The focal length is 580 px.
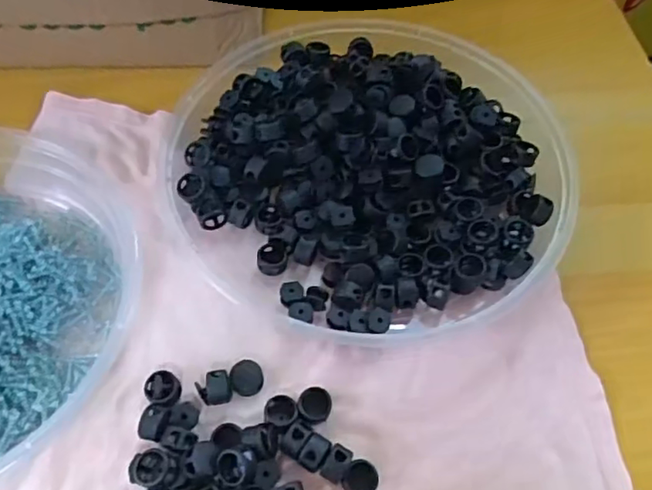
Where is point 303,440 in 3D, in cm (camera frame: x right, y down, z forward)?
(-1.1, 9.3, 27.6)

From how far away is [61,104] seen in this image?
391mm

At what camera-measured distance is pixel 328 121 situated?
1.170 ft

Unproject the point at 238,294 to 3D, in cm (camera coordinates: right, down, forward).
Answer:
(-4.9, 2.8, 32.9)

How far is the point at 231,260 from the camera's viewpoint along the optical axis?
0.339 m

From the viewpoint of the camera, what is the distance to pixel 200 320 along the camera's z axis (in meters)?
0.321

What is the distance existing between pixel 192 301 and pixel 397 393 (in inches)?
4.87

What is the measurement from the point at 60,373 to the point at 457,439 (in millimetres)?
205

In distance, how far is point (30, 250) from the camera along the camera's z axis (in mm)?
317

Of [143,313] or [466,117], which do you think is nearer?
[143,313]

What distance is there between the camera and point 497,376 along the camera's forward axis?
31.0cm

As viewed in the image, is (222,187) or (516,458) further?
(222,187)

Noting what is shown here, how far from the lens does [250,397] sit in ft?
0.992

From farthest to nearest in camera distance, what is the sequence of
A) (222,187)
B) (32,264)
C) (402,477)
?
(222,187), (32,264), (402,477)

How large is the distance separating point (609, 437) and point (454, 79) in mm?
233

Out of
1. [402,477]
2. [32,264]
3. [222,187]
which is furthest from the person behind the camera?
[222,187]

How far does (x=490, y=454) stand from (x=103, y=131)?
11.97 inches

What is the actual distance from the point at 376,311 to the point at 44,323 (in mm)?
175

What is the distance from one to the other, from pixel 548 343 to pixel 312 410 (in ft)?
0.439

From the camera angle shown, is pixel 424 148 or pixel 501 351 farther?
pixel 424 148

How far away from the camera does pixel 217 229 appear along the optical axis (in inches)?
13.63

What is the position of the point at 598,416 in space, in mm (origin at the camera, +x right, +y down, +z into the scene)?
(139, 87, 298)

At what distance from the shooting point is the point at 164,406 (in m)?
0.287
